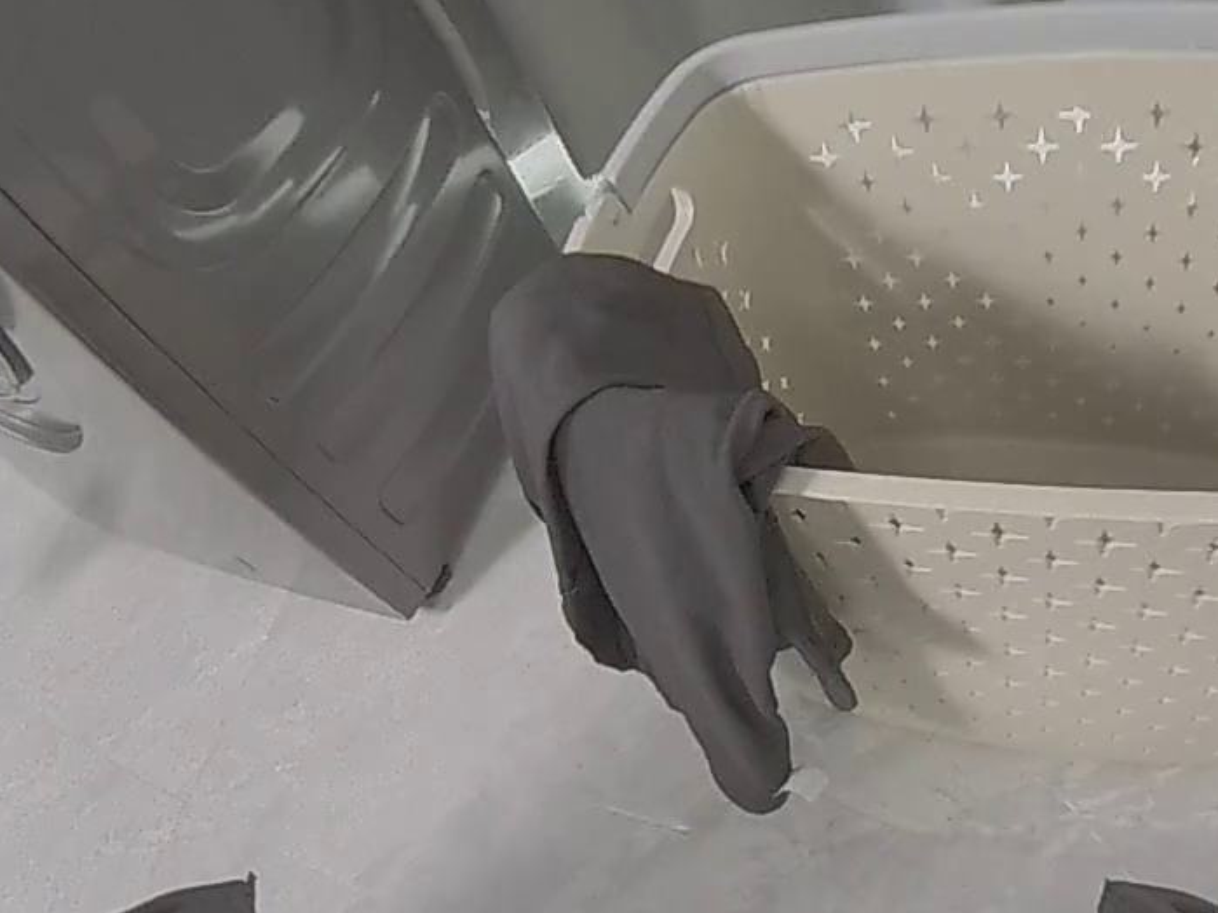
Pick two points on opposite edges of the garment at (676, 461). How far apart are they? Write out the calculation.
Real span ≈ 25.5 cm
Endpoints: (608, 257), (785, 781)
Apparent span = sqrt((785 - 608)^2 + (781 - 257)^2) = 553 px
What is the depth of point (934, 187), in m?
0.49
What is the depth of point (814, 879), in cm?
53.3
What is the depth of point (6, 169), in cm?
41.1
